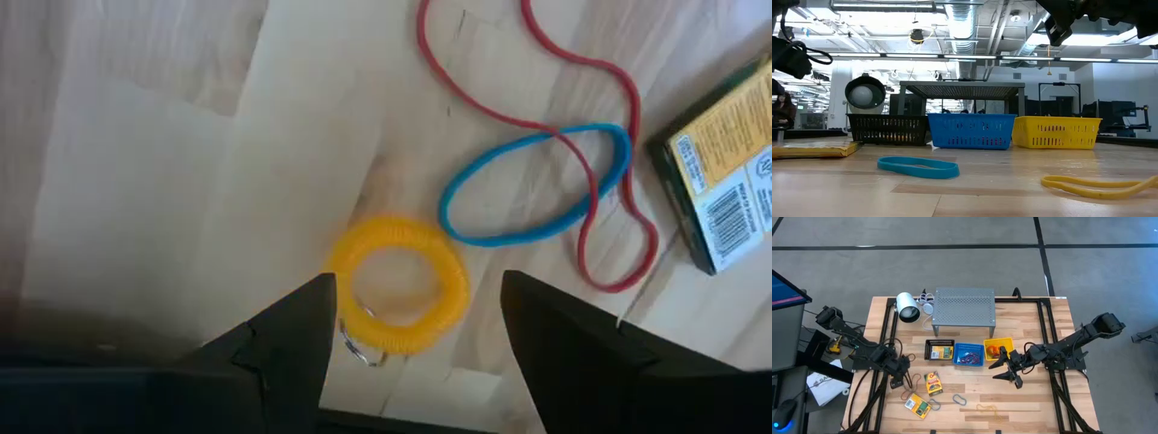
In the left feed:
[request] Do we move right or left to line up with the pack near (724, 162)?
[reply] The lateral correction needed for the pack near (724, 162) is to the right.
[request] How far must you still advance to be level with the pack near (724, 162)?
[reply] Moving straight along its axis, the tool tip reaches the level of the pack near (724, 162) after 4.3 cm.
